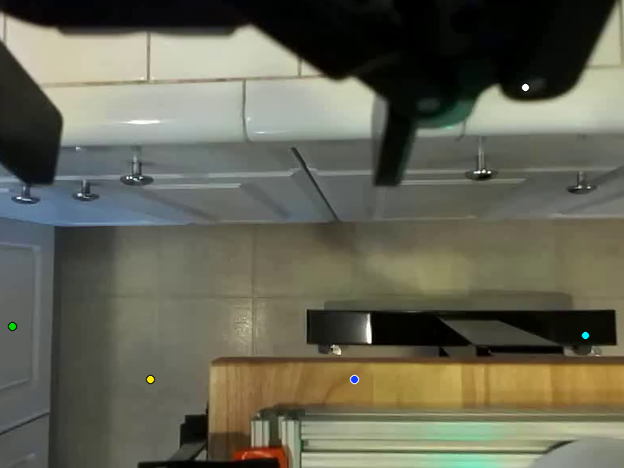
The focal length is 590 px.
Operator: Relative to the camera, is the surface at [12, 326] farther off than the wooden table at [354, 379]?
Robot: yes
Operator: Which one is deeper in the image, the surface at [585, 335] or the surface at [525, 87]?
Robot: the surface at [585, 335]
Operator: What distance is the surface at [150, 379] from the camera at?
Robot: 138.8 cm
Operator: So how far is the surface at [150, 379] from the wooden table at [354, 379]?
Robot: 101.1 cm
